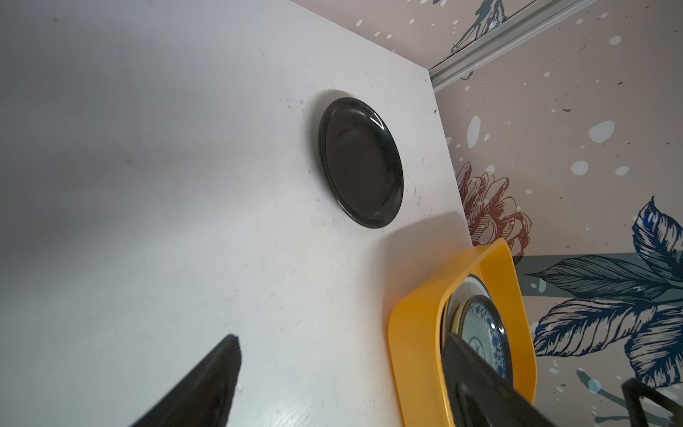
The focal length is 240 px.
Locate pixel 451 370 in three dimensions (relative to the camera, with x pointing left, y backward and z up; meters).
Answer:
(-0.039, -0.085, -0.054)

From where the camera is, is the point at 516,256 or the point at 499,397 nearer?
the point at 499,397

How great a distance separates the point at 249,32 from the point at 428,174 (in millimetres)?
342

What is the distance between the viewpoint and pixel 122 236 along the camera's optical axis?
14.2 centimetres

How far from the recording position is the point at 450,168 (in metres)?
0.520

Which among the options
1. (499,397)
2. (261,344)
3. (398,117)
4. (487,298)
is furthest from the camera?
(398,117)

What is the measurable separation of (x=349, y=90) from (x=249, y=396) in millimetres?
321

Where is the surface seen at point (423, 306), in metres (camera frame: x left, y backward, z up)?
(-0.087, -0.251, -0.096)

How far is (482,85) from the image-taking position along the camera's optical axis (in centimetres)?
53.0

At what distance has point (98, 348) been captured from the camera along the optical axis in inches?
5.00

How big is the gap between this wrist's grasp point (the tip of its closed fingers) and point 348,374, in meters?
0.175

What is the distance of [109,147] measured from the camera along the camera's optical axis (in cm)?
14.5

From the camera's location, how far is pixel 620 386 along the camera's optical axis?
1.478 feet

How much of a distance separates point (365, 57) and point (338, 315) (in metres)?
0.339

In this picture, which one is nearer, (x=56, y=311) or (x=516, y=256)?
(x=56, y=311)

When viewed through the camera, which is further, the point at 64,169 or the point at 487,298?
the point at 487,298

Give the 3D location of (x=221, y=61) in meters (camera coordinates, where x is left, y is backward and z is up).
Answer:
(0.101, -0.204, 0.117)

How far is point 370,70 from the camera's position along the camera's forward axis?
36.7 centimetres

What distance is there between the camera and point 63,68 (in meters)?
0.138

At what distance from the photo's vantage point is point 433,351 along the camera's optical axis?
0.220m

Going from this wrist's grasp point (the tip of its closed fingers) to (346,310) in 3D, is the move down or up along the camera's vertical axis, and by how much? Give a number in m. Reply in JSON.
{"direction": "down", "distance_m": 0.048}

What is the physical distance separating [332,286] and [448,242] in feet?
0.971

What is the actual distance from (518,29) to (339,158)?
47.3 centimetres

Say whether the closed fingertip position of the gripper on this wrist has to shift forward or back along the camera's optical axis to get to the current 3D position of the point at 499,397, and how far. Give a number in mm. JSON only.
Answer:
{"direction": "back", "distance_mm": 32}

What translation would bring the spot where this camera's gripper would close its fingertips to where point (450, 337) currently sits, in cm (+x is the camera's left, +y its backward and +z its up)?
(-4.1, 0.6, 0.7)

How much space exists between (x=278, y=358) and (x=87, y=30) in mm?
244

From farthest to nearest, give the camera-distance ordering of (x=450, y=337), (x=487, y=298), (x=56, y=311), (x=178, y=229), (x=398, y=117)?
1. (x=398, y=117)
2. (x=487, y=298)
3. (x=178, y=229)
4. (x=56, y=311)
5. (x=450, y=337)
